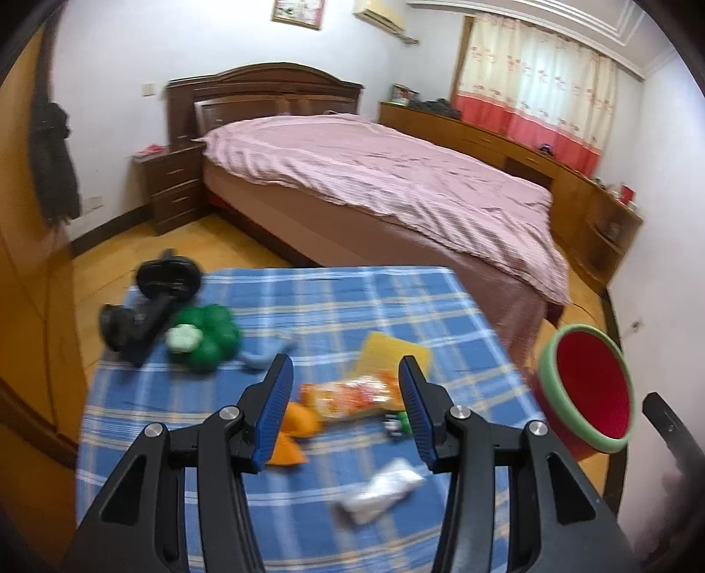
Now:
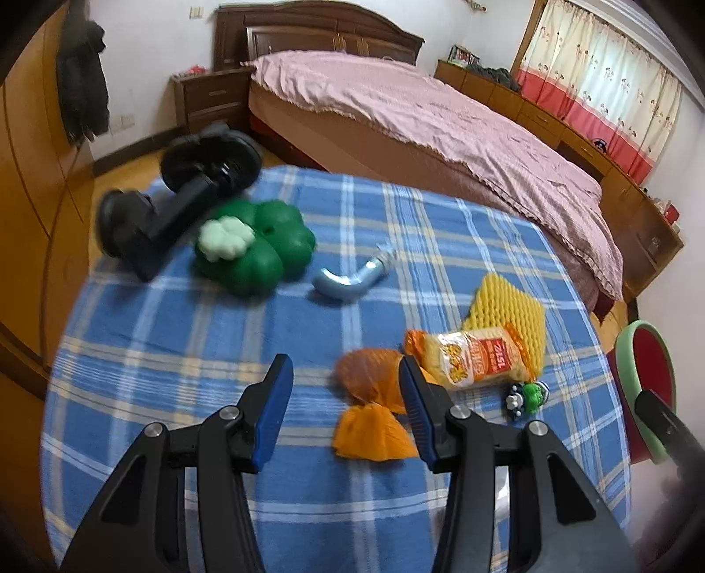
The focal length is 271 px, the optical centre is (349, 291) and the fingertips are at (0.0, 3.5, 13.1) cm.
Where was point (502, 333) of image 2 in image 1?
[372, 378]
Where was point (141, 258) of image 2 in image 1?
[133, 351]
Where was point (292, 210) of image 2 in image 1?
[224, 311]
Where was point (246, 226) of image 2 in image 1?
[195, 329]
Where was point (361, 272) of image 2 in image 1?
[271, 349]
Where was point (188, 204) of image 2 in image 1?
[158, 316]
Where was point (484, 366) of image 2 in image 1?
[353, 403]
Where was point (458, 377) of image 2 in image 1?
[335, 411]
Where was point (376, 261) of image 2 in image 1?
[282, 340]
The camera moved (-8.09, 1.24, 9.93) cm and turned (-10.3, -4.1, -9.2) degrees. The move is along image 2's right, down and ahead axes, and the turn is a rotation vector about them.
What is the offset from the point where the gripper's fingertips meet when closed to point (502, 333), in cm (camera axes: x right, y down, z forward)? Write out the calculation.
Same point in image 1: (372, 378)
Lens distortion: too large to triangulate
Depth ≈ 17.5 cm
Right of the camera ≈ 11.3 cm
Down from the camera ≈ 3.1 cm
Offset = (right, down, depth) - fingertips = (11.3, 3.1, 17.5) - (0.0, 3.5, 13.1) = (11.3, -0.4, 4.4) cm
Between the fingers? no
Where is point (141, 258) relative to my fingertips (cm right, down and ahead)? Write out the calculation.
Same point in image 1: (133, 351)
Lens distortion: too large to triangulate
Depth ≈ 15.3 cm
Right of the camera ≈ -15.0 cm
Down from the camera ≈ -2.4 cm
Offset = (right, down, depth) - fingertips = (-15.0, -2.4, 15.3) - (0.0, 3.5, 13.1) = (-15.0, -5.9, 2.2) cm
Between the fingers? no
